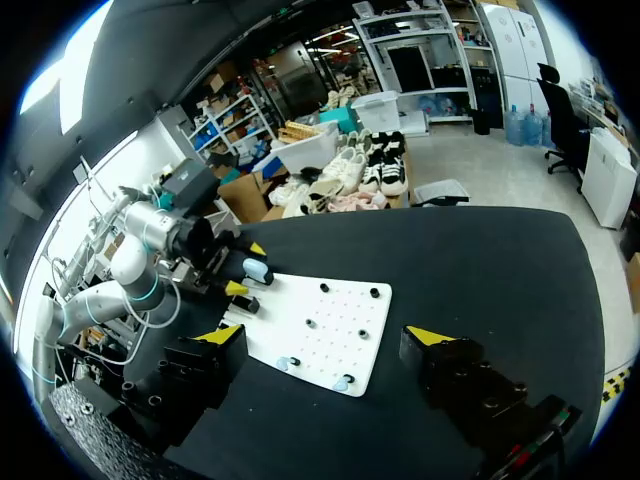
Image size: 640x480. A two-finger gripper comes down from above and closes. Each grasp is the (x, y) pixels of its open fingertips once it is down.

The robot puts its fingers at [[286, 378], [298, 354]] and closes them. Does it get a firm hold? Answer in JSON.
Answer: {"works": false, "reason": "blocked"}

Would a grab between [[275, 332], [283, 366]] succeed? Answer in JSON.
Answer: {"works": false, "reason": "finger_hits_object"}

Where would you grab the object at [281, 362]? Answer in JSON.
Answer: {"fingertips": [[277, 368], [305, 364]]}

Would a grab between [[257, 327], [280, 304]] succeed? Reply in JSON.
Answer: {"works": false, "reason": "misses"}

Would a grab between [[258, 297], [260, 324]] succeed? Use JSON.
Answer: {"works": false, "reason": "blocked"}

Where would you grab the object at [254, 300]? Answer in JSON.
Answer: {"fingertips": [[248, 321], [269, 297]]}

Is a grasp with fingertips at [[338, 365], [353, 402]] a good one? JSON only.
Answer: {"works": true}

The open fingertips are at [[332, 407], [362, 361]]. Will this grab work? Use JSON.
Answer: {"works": true}

